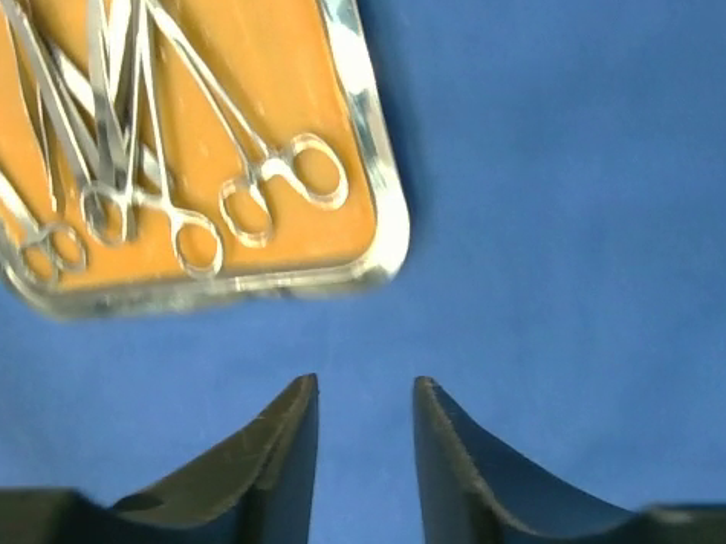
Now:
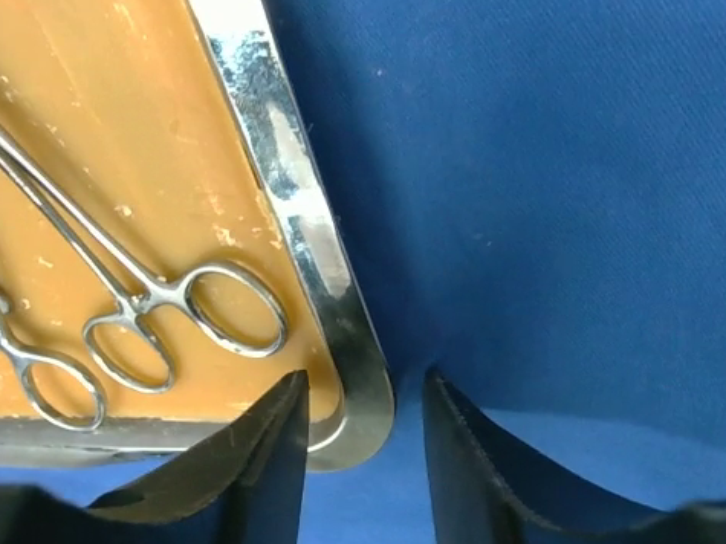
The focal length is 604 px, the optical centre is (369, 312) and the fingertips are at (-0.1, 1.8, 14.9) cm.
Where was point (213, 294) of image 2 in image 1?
[303, 160]
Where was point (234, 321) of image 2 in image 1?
[315, 181]
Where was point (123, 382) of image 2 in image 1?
[238, 237]
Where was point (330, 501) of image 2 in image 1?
[360, 324]
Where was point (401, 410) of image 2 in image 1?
[413, 243]
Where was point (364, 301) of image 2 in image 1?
[394, 162]
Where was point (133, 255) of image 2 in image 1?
[259, 133]
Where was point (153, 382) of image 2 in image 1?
[258, 235]
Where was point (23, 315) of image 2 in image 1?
[183, 187]
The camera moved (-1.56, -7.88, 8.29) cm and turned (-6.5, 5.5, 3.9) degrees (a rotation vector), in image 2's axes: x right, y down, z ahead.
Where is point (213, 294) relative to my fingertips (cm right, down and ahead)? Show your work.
Same point in image 1: (303, 160)
Lens distortion: small
Corrected for the turn = (303, 160) rotated by (6.5, -5.5, -3.9) degrees = (227, 89)
Disparity in y = 89 - 294 = -205 px
Pixels from centre = 89 - 312 = -223 px
Depth = (focal length * move down - pixels from centre * move ahead) / disparity = (604 * (-7.88) - (-223) * 8.29) / (-205) = (-4759.52 - (-1848.67)) / (-205) = -2910.85 / (-205) = 14.2 cm
Right of the camera = (x - centre x) * depth / focal length = (213 - 369) * 14.2 / 604 = -3.7 cm
Down from the camera = (y - centre y) * depth / focal length = (294 - 312) * 14.2 / 604 = -0.4 cm
Offset = (right, down, depth) - fingertips = (-3.7, -0.4, 14.2) - (-0.1, 1.8, 14.9) = (-3.6, -2.2, -0.7) cm
Between the fingers? no
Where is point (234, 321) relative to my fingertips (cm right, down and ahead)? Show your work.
Same point in image 1: (315, 181)
Lens distortion: small
Corrected for the turn = (315, 181) rotated by (6.5, -5.5, -3.9) degrees = (241, 111)
Disparity in y = 111 - 321 = -210 px
Pixels from centre = 111 - 312 = -201 px
Depth = (focal length * move down - pixels from centre * move ahead) / disparity = (604 * (-7.88) - (-201) * 8.29) / (-210) = (-4759.52 - (-1666.29)) / (-210) = -3093.23 / (-210) = 14.7 cm
Right of the camera = (x - centre x) * depth / focal length = (234 - 369) * 14.7 / 604 = -3.3 cm
Down from the camera = (y - centre y) * depth / focal length = (321 - 312) * 14.7 / 604 = 0.2 cm
Offset = (right, down, depth) - fingertips = (-3.3, 0.2, 14.7) - (-0.1, 1.8, 14.9) = (-3.2, -1.6, -0.2) cm
Between the fingers? maybe
